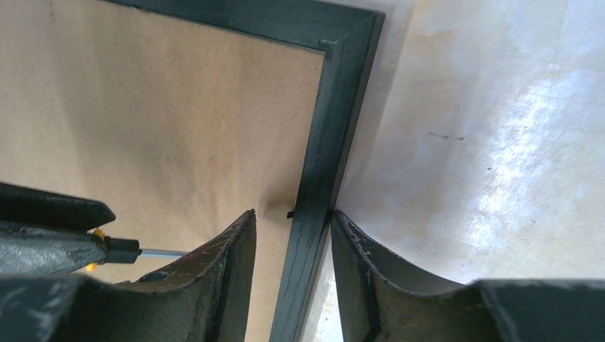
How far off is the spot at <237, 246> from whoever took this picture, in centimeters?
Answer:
9.6 centimeters
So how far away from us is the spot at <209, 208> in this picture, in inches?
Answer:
6.8 inches
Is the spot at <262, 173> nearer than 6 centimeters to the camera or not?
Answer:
nope
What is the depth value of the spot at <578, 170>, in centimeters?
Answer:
10.4 centimeters
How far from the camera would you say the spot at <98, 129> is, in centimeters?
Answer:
19.0 centimeters
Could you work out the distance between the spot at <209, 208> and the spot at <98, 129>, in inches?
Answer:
3.6 inches
